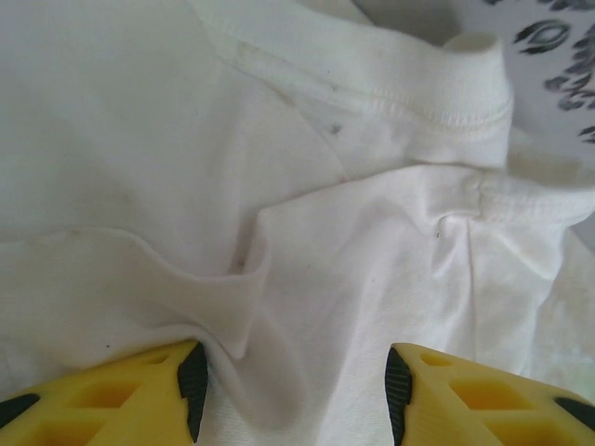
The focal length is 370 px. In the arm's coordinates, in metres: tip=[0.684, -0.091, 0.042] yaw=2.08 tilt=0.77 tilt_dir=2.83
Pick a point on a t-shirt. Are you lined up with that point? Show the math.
T-shirt: pixel (353, 280)
Going straight down, the gripper lands at: (258, 343)
Error right in the picture ≈ 0.033 m
Error up in the picture ≈ 0.017 m
Picture right, in the arm's axes = (cos(yaw), sin(yaw)) = (cos(2.08), sin(2.08)) = (-0.487, 0.873)
Picture up, in the arm's axes = (-sin(yaw), cos(yaw)) = (-0.873, -0.487)
Move = error right × picture right + error up × picture up = 0.033 × (-0.487, 0.873) + 0.017 × (-0.873, -0.487) = (-0.031, 0.021) m
Target = tip + move = (0.684, -0.091) + (-0.031, 0.021) = (0.653, -0.070) m
Length of the move = √((-0.031)² + 0.021²) = 0.037 m
Lined up (within 0.02 m)? 0.037 ≥ 0.02, so no
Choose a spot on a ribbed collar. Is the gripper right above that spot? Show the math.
Ribbed collar: pixel (446, 93)
Going straight down, the gripper lands at: (258, 343)
Error right in the picture ≈ 0.049 m
Error up in the picture ≈ 0.077 m
Picture right, in the arm's axes = (cos(yaw), sin(yaw)) = (cos(2.08), sin(2.08)) = (-0.487, 0.873)
Picture up, in the arm's axes = (-sin(yaw), cos(yaw)) = (-0.873, -0.487)
Move = error right × picture right + error up × picture up = 0.049 × (-0.487, 0.873) + 0.077 × (-0.873, -0.487) = (-0.091, 0.005) m
Target = tip + move = (0.684, -0.091) + (-0.091, 0.005) = (0.593, -0.086) m
Length of the move = √((-0.091)² + 0.005²) = 0.091 m
Lined up (within 0.02 m)? 0.091 ≥ 0.02, so no
